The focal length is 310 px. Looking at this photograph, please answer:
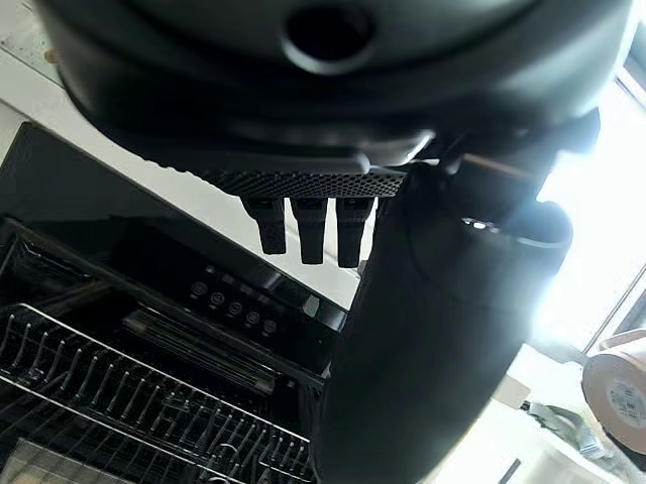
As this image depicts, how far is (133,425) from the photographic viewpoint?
412 millimetres

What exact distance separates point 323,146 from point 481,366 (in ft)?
0.183

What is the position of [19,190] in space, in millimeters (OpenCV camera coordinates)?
(-345, -69, 331)

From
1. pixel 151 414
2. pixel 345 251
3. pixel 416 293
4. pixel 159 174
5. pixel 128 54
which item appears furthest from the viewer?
pixel 151 414

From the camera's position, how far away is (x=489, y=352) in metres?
0.064

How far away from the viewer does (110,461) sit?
1.321 feet

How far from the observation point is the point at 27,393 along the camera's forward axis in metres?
0.373

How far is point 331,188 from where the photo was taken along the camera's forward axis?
108 millimetres

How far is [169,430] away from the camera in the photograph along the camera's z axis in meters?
0.424

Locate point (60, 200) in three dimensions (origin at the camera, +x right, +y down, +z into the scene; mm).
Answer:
(-306, -59, 340)

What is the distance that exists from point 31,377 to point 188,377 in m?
0.180

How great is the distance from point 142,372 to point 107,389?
46 mm

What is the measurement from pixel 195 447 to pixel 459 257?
20.20 inches

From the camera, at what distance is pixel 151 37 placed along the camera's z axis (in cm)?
4.0

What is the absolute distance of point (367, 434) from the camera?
8.0 centimetres

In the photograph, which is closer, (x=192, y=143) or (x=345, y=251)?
(x=192, y=143)

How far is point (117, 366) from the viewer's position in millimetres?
404

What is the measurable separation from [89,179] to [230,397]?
332 mm

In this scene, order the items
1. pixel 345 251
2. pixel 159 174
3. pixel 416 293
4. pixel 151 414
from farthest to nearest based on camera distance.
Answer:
pixel 151 414, pixel 159 174, pixel 345 251, pixel 416 293

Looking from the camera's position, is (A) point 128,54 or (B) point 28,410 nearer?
(A) point 128,54

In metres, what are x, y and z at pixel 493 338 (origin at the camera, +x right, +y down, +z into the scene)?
(0.032, 0.017, 0.063)

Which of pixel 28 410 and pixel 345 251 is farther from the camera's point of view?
pixel 28 410

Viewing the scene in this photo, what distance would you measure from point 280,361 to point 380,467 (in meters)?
0.360
